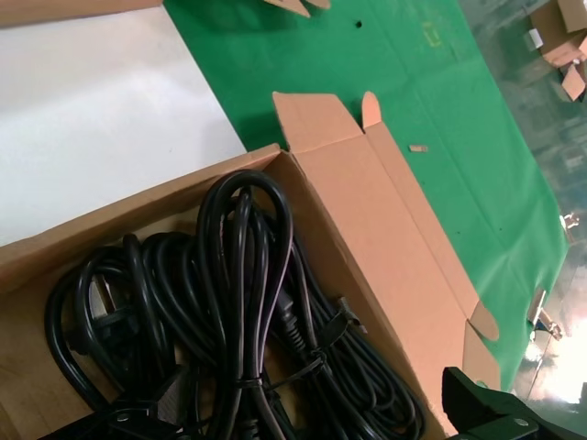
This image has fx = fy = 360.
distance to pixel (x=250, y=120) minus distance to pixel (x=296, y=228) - 0.049 m
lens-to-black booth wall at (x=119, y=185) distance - Not visible
